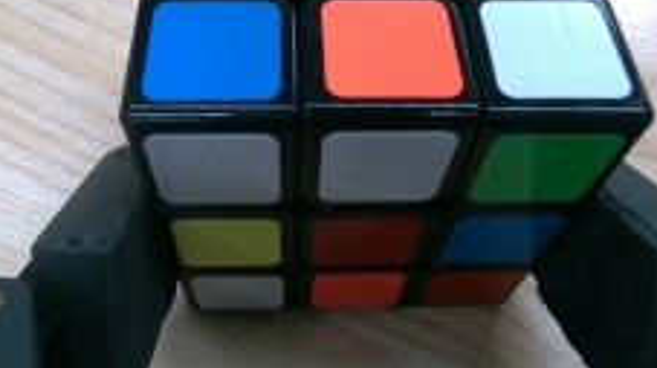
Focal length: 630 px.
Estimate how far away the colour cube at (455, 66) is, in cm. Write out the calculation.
Physical size ≈ 4.9 cm
Edges: (131, 66), (632, 66)
Size in pixels = 632 - 131 = 501 px
Depth = focal length × physical size / size in pixels = 630 × 4.9 / 501 = 6.2 cm
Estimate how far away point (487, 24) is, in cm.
6.4
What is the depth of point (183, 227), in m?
0.075
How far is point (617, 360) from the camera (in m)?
0.072
